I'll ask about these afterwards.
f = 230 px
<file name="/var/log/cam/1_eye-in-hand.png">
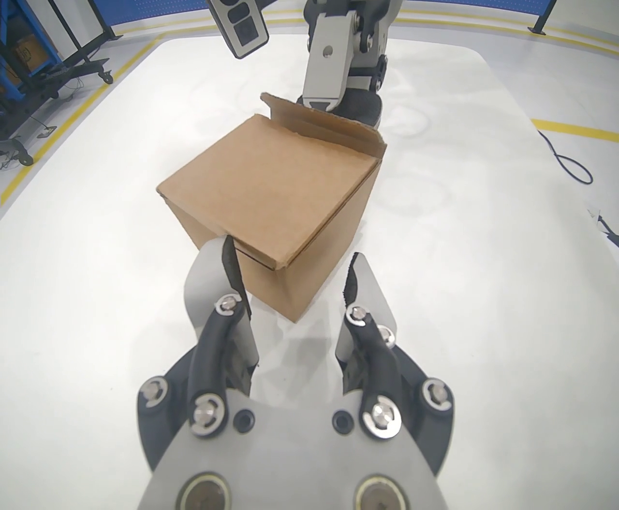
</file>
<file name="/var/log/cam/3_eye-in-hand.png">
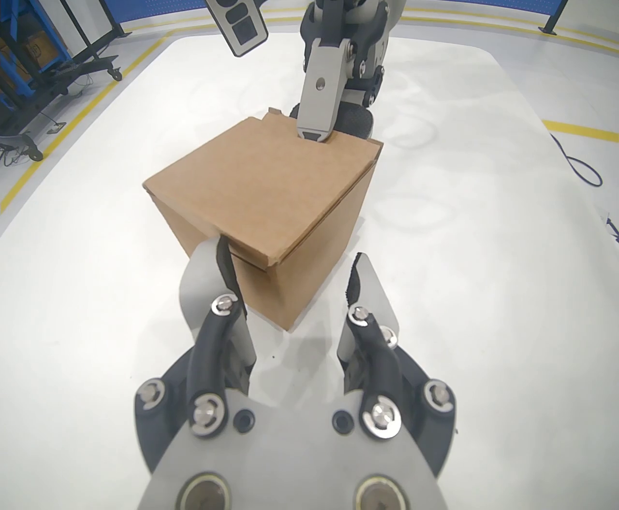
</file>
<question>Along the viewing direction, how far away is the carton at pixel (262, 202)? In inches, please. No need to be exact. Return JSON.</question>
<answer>{"result_in": 4}</answer>
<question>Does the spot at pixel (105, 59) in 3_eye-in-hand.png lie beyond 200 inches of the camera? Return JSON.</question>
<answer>{"result": false}</answer>
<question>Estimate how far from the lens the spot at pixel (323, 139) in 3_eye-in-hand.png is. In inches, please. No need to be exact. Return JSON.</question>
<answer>{"result_in": 5}</answer>
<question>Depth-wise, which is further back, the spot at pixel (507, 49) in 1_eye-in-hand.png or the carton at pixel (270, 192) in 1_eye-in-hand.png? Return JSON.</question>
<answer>{"result": "spot at pixel (507, 49) in 1_eye-in-hand.png"}</answer>
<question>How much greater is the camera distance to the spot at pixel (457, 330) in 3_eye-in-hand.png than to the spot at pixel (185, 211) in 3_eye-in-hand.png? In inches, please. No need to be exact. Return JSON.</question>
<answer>{"result_in": 2}</answer>
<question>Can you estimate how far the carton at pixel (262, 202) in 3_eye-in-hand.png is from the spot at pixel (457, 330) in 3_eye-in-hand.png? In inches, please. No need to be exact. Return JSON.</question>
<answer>{"result_in": 6}</answer>
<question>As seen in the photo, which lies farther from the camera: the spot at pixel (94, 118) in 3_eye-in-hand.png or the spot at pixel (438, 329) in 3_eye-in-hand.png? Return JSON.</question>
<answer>{"result": "spot at pixel (94, 118) in 3_eye-in-hand.png"}</answer>
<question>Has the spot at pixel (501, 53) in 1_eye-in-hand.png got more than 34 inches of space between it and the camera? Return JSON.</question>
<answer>{"result": true}</answer>
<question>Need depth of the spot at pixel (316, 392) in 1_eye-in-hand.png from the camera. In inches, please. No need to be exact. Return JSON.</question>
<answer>{"result_in": 5}</answer>
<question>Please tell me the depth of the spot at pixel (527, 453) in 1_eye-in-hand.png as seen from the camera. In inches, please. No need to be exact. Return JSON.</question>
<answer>{"result_in": 4}</answer>
